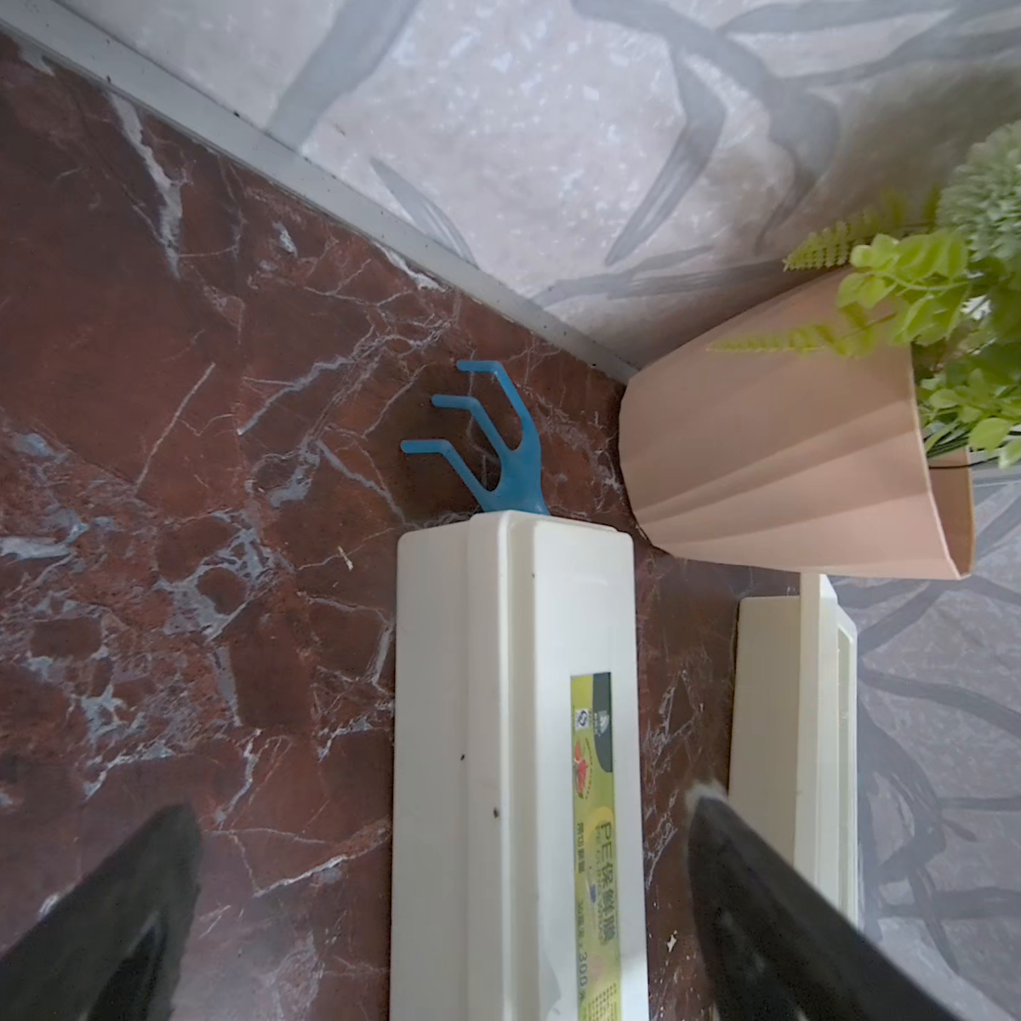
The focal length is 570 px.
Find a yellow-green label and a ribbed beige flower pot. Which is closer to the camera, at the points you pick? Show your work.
Yellow-green label: pixel (592, 686), depth: about 24.0 cm
Ribbed beige flower pot: pixel (768, 448), depth: about 34.4 cm
Compare the depths: 24.0 < 34.4
Closer: yellow-green label
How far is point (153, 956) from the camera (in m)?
0.083
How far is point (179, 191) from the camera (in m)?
0.236
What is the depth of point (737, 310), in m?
0.436
